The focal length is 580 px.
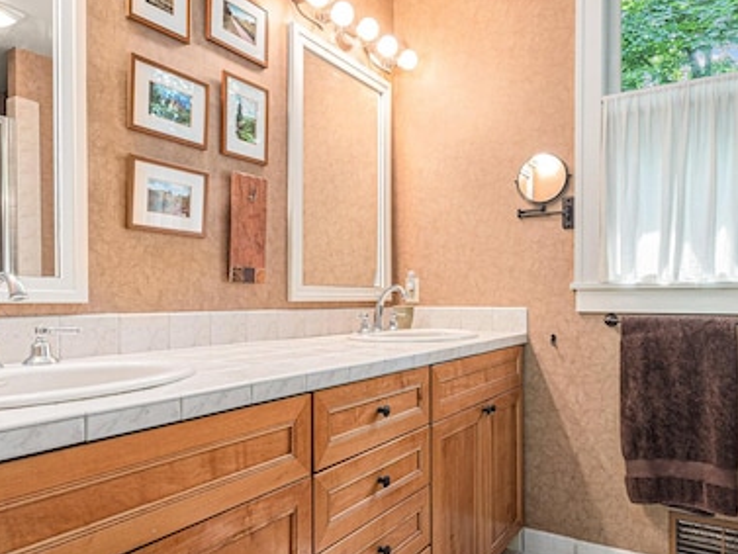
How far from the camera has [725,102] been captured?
190 cm

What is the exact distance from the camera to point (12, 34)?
1.32 metres

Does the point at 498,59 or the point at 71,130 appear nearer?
the point at 71,130

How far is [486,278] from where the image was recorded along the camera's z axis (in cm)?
237

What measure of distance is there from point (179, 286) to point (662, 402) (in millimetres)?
1608

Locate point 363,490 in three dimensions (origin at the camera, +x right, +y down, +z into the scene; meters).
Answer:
(-0.01, 0.48, 1.30)

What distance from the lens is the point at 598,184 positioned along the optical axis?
6.98 ft

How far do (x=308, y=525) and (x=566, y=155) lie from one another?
5.51ft

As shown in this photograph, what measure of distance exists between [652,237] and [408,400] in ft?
3.74

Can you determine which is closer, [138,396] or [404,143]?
[138,396]

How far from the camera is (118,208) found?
151cm

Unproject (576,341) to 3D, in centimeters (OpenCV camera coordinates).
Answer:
(79, 24, 216)

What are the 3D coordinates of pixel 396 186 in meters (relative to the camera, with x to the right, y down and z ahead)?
(0.13, -0.41, 2.61)

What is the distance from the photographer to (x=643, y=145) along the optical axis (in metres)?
2.04

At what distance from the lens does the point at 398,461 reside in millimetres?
1428

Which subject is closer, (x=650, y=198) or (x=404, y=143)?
(x=650, y=198)

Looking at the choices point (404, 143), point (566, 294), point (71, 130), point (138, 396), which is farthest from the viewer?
point (404, 143)

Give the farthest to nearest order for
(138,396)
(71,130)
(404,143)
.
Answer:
(404,143)
(71,130)
(138,396)

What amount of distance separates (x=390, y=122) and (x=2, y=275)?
1815 millimetres

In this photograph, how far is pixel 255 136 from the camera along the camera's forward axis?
1.91 metres

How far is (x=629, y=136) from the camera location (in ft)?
6.78

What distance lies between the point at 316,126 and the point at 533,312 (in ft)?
3.64

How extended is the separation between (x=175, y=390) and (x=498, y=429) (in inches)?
54.4
